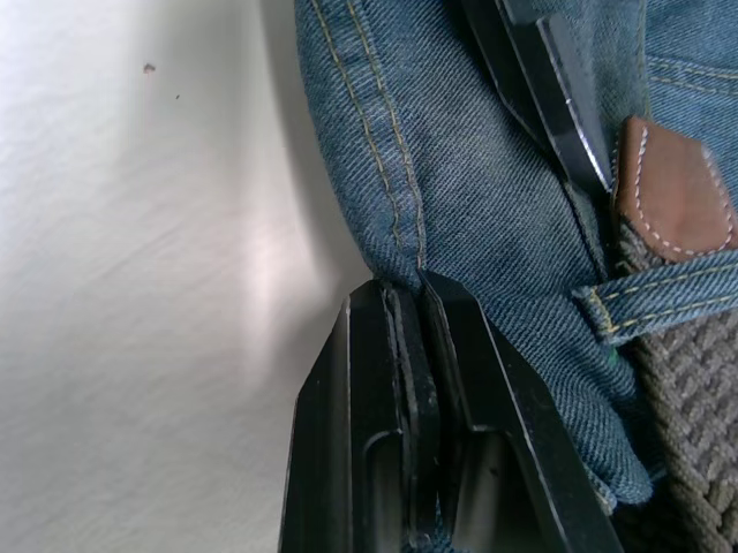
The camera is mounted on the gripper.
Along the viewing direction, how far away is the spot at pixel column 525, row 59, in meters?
about 0.098 m
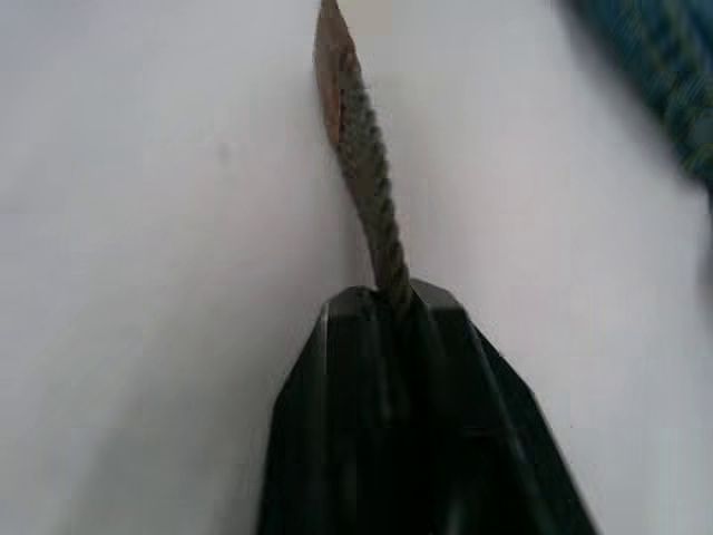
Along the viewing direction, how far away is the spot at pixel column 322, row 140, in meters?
about 0.140 m
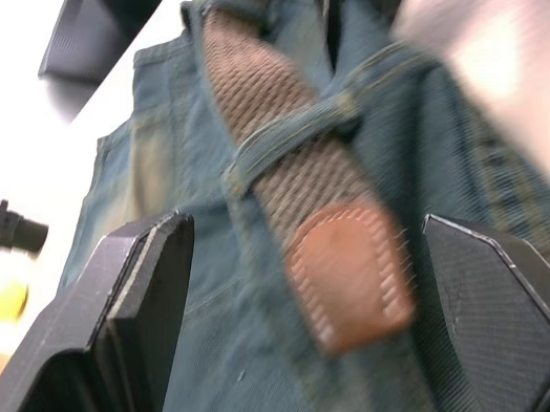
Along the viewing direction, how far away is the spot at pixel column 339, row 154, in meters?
about 0.129 m
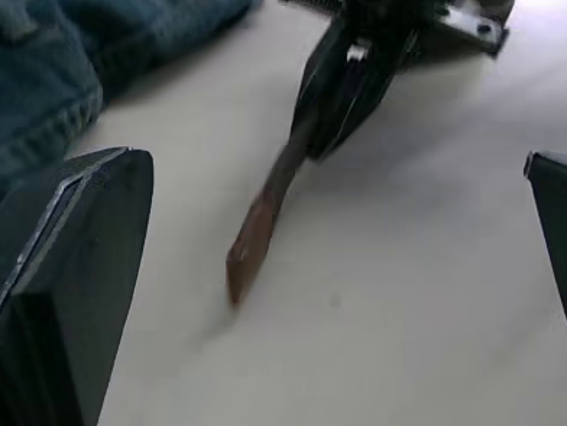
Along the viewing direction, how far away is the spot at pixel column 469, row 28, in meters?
about 0.287 m
